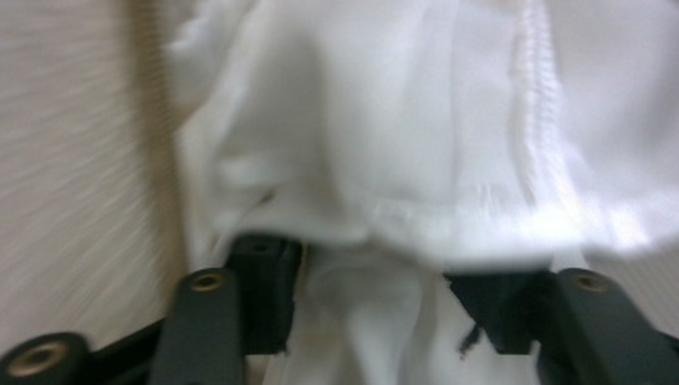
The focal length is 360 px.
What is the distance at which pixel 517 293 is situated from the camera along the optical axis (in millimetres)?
70

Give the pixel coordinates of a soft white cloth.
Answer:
(392, 119)

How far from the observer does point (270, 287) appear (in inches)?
2.95

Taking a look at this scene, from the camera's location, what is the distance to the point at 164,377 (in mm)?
49

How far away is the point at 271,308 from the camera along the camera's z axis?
0.075 m
